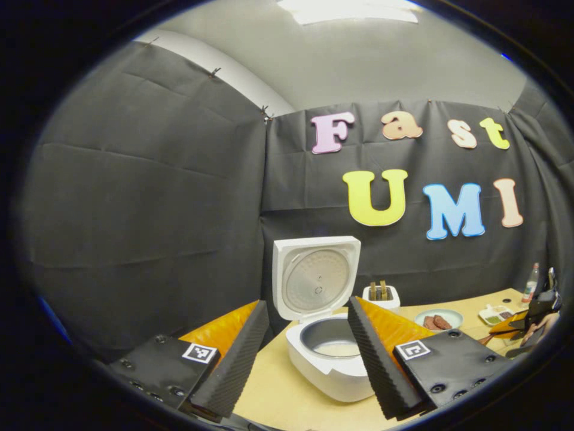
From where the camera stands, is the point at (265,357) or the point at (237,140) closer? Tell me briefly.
The point at (265,357) is nearer.

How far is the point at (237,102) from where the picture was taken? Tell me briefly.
Close to 42.7 inches.

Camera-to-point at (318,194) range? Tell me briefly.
It's 42.7 inches away.

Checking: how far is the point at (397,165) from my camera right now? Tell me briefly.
The depth is 35.1 inches.

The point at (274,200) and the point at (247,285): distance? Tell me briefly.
Looks like 24.3 inches.

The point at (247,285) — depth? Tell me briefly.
Estimated at 40.7 inches.

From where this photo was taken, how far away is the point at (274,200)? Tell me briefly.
47.8 inches or so.

